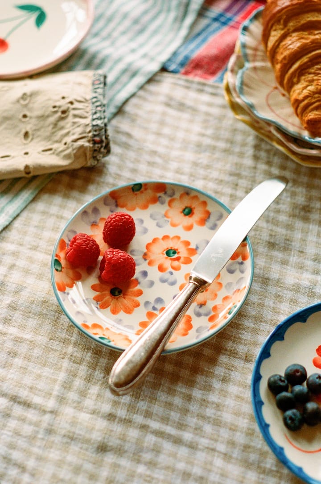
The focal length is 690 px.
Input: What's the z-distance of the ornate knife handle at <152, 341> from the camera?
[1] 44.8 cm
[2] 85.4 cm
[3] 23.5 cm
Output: 1
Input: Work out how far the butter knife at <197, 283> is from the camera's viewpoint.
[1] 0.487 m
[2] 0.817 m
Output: 1
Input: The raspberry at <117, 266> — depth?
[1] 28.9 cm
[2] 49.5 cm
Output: 2
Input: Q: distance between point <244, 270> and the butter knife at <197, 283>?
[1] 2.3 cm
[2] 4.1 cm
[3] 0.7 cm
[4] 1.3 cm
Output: 2
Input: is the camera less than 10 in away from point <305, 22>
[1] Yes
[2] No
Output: 2
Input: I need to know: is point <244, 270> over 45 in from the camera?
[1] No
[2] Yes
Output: 1
